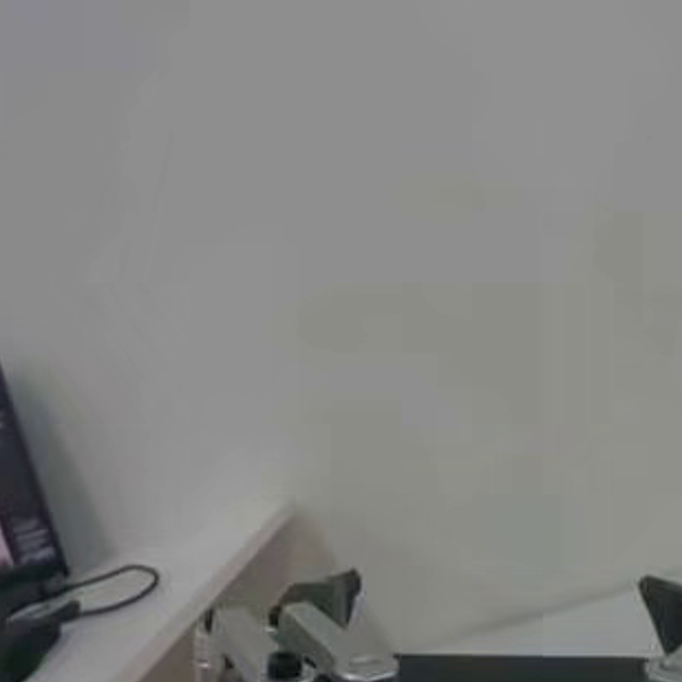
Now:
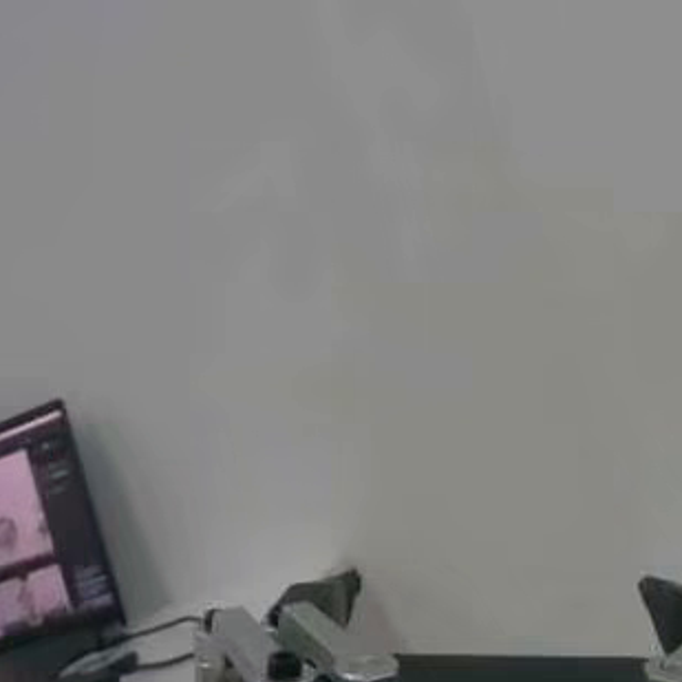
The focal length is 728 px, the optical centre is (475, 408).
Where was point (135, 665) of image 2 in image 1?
[77, 613]
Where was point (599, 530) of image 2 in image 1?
[539, 474]
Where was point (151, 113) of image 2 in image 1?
[75, 51]
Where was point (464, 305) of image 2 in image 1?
[403, 252]
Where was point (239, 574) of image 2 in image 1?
[184, 526]
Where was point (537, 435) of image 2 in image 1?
[477, 381]
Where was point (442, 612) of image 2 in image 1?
[387, 557]
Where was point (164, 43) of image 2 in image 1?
out of view
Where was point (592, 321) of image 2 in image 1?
[530, 266]
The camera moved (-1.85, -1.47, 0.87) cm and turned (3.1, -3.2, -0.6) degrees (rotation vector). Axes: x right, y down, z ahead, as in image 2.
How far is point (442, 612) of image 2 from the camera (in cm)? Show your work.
Same point in image 1: (387, 557)
Lens distortion: small
Corrected for the turn = (387, 557) rotated by (-3.1, 3.2, 0.6) degrees = (425, 597)
Parallax in x = 425 - 442 = -17 px
Pixels from centre = 425 - 475 = -50 px
Depth = (focal length * move right - pixels from centre * move ahead) / parallax = (728 * (-1.85) - (-50) * 0.87) / (-17) = (-1346.8 - (-43.5)) / (-17) = -1303.3 / (-17) = 76.7 cm
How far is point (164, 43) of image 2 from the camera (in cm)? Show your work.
Same point in image 1: out of view, so can't triangulate
Depth by eye: about 72.0 cm
